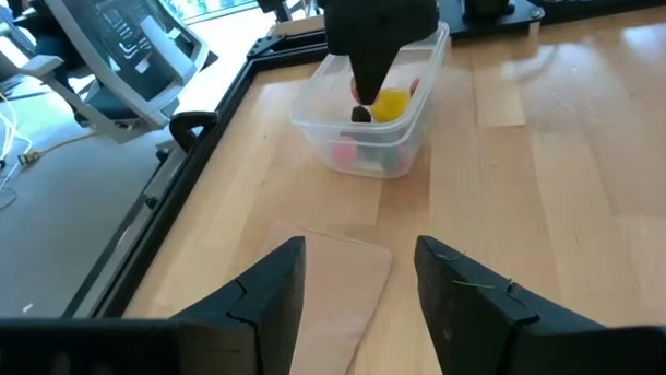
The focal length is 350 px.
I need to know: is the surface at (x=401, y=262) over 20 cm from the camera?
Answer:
Yes.
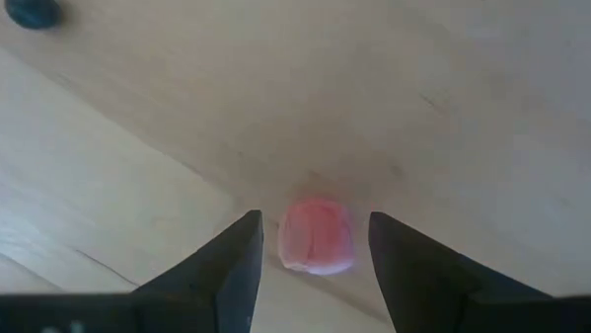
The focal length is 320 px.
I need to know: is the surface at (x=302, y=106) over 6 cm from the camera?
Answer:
Yes.
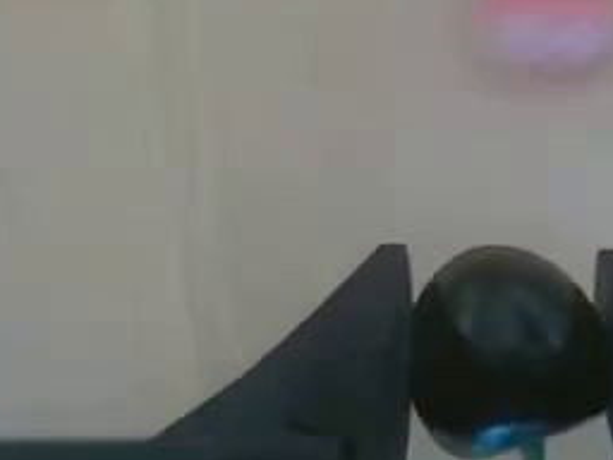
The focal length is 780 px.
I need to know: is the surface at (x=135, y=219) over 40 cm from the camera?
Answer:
No.
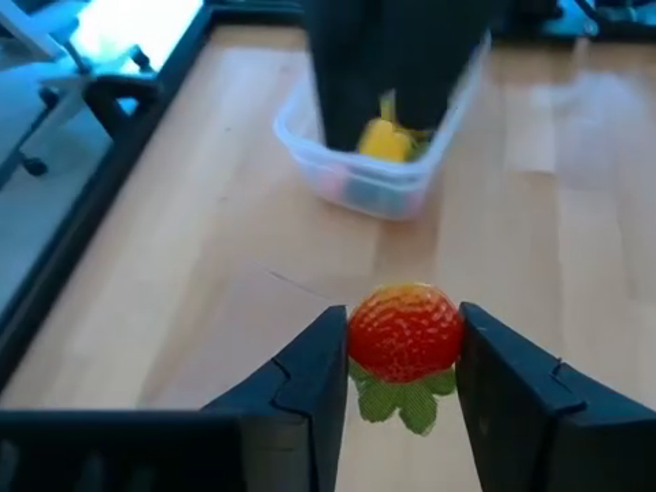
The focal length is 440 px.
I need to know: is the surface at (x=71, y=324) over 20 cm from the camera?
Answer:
Yes.
